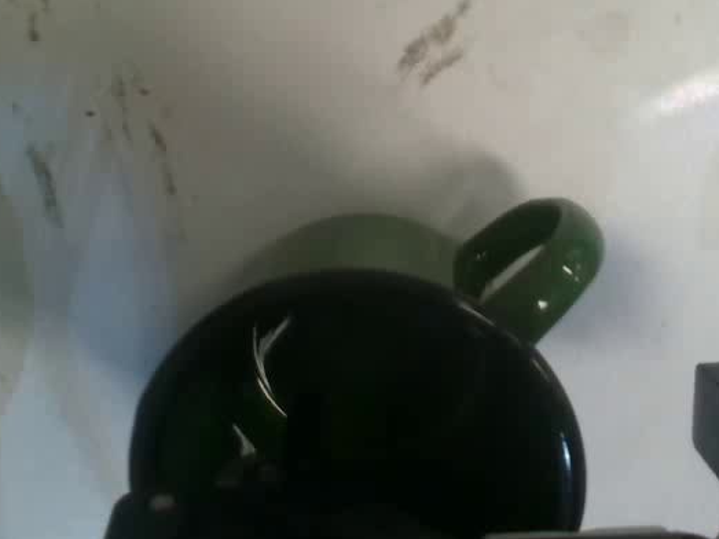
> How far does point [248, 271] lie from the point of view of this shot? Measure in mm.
242 mm
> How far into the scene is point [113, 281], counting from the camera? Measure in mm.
243 mm
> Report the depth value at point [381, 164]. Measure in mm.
232 mm
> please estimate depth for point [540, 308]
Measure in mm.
179 mm
